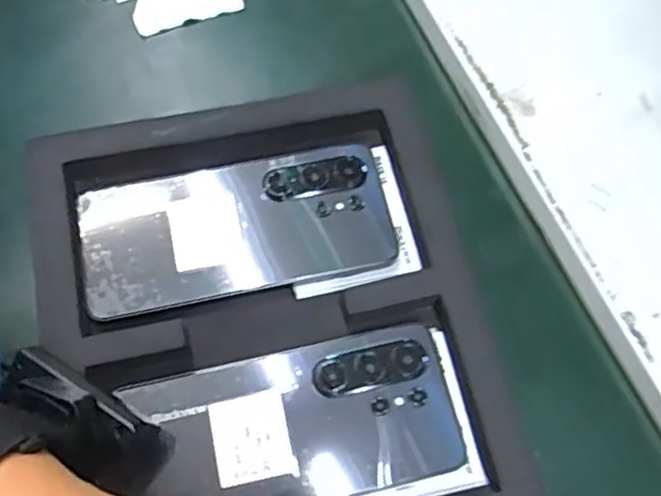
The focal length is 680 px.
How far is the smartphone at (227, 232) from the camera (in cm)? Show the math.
Edge pixels: (80, 255), (402, 204)
Physical size across the line of sight ≈ 18.0 cm
Size in the image = √((402 - 80)² + (255 - 204)²) = 326 px
Distance from the camera = focal length × physical size / size in the image = 680 × 18.0 / 326 = 37.5 cm
